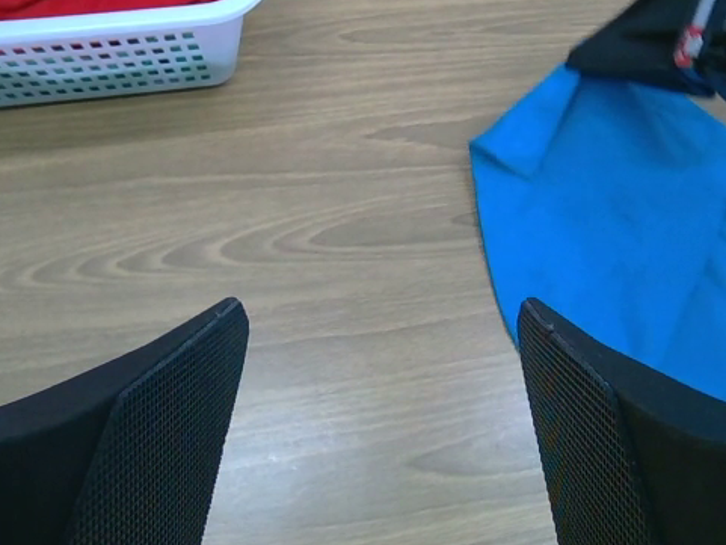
Input: The gripper tips — how far from the cloth at pixel 710,249? Give it in millimetres. Reply in plain English.
Output: The cloth at pixel 710,249 is located 333 mm from the end effector's fingertips.
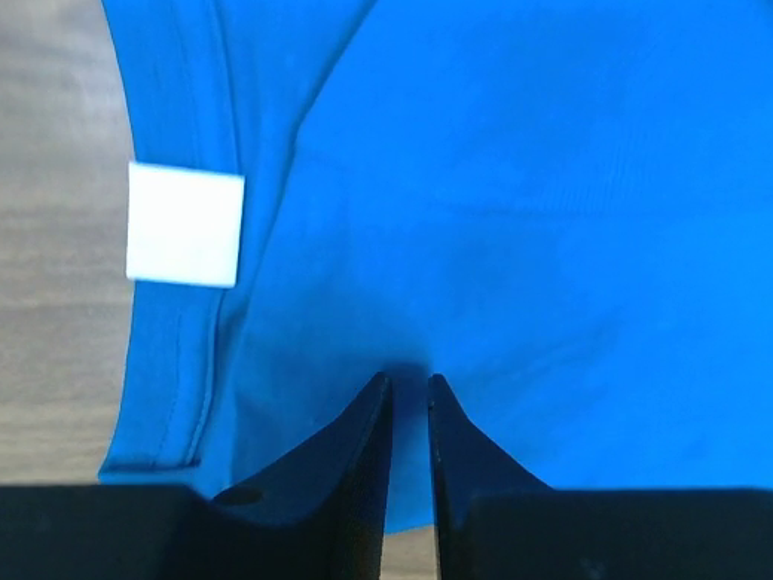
Input: The gripper tips — how far from the blue cloth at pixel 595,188? Give it in millimetres. Reply in plain English.
Output: The blue cloth is located 68 mm from the end effector's fingertips.
